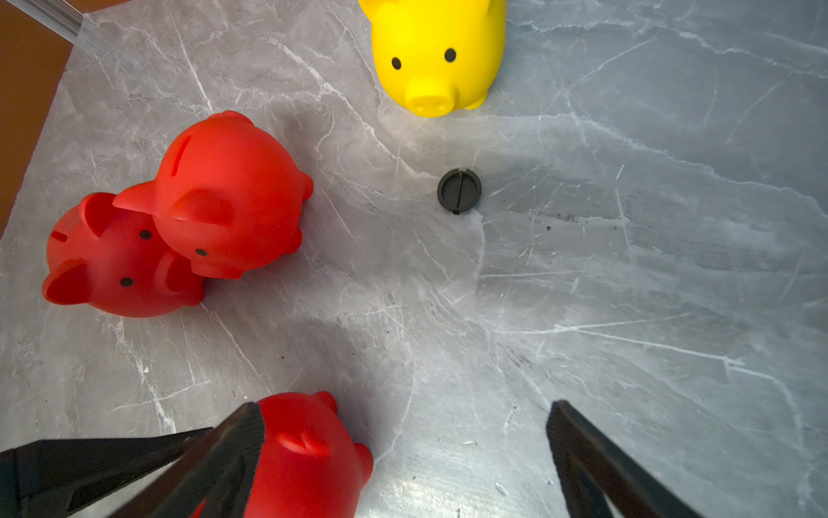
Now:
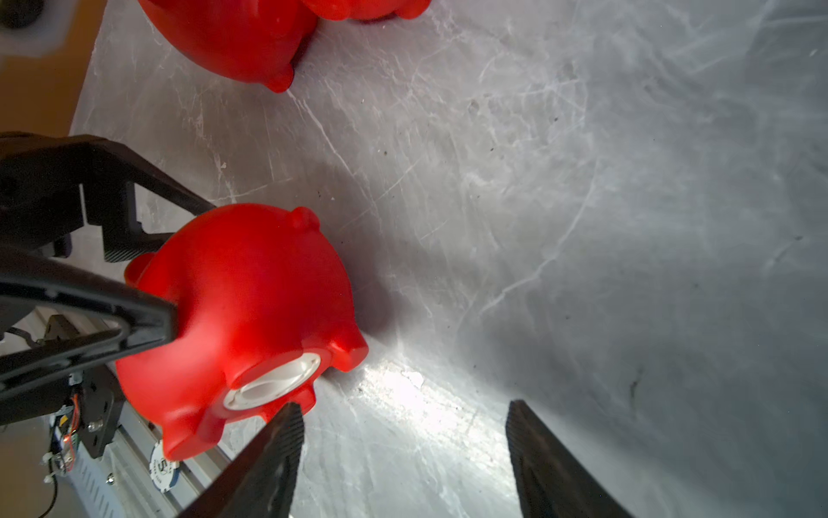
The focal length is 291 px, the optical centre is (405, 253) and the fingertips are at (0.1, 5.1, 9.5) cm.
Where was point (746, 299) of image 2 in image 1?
[500, 448]
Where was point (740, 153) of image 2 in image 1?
[481, 356]
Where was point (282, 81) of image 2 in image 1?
[195, 296]
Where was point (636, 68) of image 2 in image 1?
[425, 299]
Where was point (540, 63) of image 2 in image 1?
[374, 292]
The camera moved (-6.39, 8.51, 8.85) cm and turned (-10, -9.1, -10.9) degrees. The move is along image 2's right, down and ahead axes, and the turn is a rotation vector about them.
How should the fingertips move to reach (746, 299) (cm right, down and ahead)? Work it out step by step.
Match in image 1: (500, 448)
Lens distortion: small
Corrected for the turn = (500, 448) rotated by (10, 9.1, 10.9) degrees = (508, 407)
Disparity in x = 508 − 746 = -238 px
Pixels from centre = 508 − 405 = 103 px
Depth = (focal length × move right − pixels from centre × move ahead) / disparity = (291 × (-6.39) − 103 × 8.85) / (-238) = (-1859.49 − 911.55) / (-238) = -2771.04 / (-238) = 11.6 cm
Right of the camera ≈ 13.7 cm
Down from the camera ≈ 1.7 cm
Offset = (right, down, depth) − fingertips = (13.7, 1.7, 11.6) − (0.1, 5.1, 9.5) = (13.6, -3.4, 2.1) cm
Between the fingers? no
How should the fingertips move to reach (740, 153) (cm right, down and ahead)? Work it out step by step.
Match in image 1: (481, 356)
Lens distortion: small
Corrected for the turn = (481, 356) rotated by (10, 9.1, 10.9) degrees = (511, 322)
Disparity in x = 511 − 740 = -229 px
Pixels from centre = 511 − 405 = 106 px
Depth = (focal length × move right − pixels from centre × move ahead) / disparity = (291 × (-6.39) − 106 × 8.85) / (-229) = (-1859.49 − 938.1) / (-229) = -2797.59 / (-229) = 12.2 cm
Right of the camera ≈ 14.1 cm
Down from the camera ≈ -3.9 cm
Offset = (right, down, depth) − fingertips = (14.1, -3.9, 12.2) − (0.1, 5.1, 9.5) = (14.0, -9.0, 2.7) cm
Between the fingers? no
